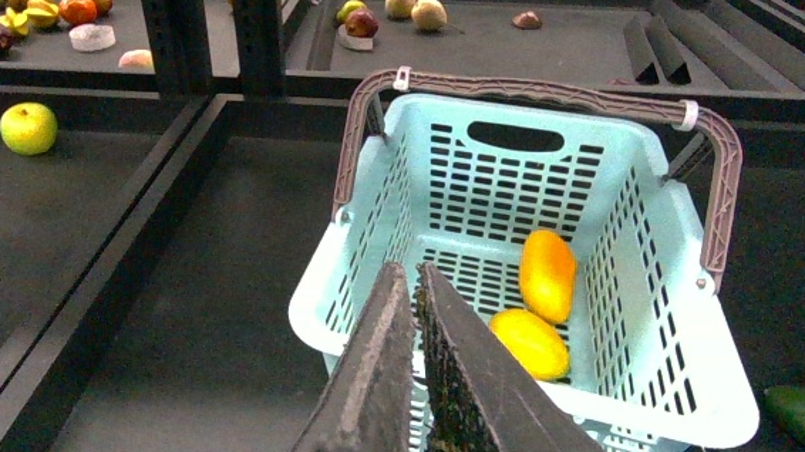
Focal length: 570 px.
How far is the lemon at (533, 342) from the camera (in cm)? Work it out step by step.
Physical size ≈ 8.0 cm
Edge pixels: (505, 310), (563, 376)
Apparent size = √((563 - 505)² + (376 - 310)²) = 88 px
Distance = focal length · physical size / apparent size = 570 · 8.0 / 88 = 51.8 cm
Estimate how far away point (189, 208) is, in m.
0.799
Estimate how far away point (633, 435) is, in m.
0.350
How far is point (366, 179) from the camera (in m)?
0.518
